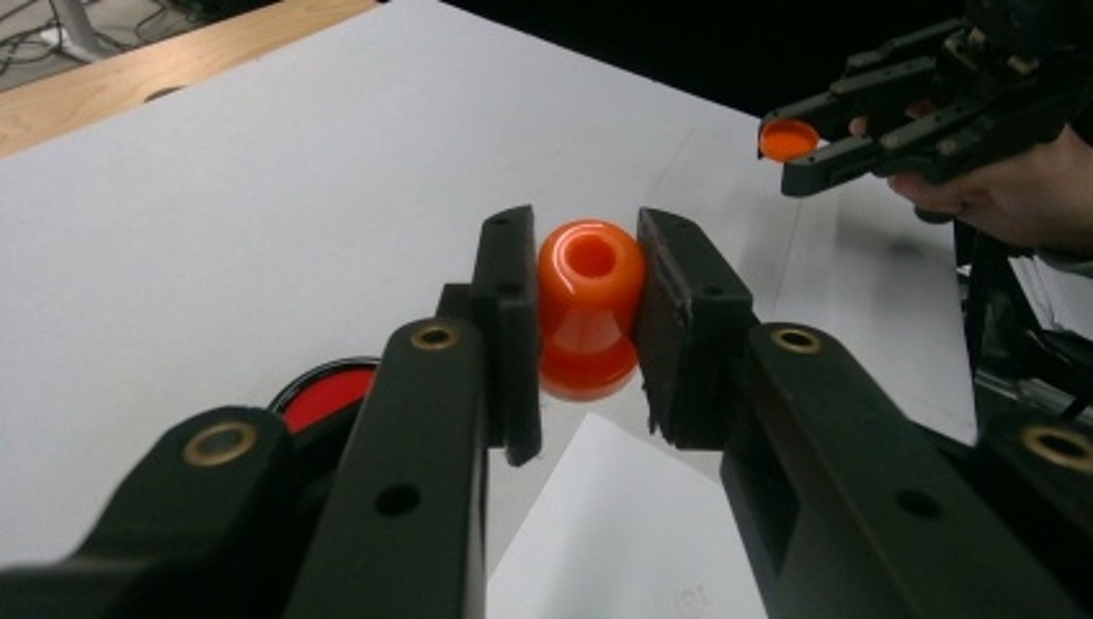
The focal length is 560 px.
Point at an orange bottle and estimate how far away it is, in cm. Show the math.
Location: (589, 310)
Edges: (591, 220), (591, 401)
Size in pixels = 401 - 220 = 181 px
Real size ≈ 3.3 cm
Distance from the camera = focal length * real size / size in pixels = 560 * 3.3 / 181 = 10.2 cm
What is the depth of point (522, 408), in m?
0.080
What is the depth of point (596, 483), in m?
0.219
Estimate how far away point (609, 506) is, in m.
0.213
